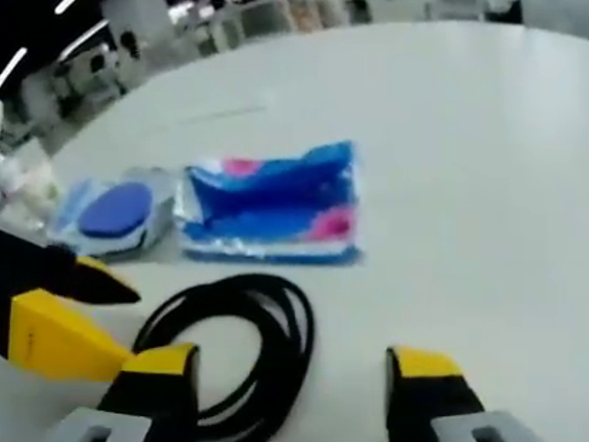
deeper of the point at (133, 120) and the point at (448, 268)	The point at (133, 120).
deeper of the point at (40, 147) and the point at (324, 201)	The point at (40, 147).
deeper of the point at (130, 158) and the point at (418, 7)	The point at (418, 7).
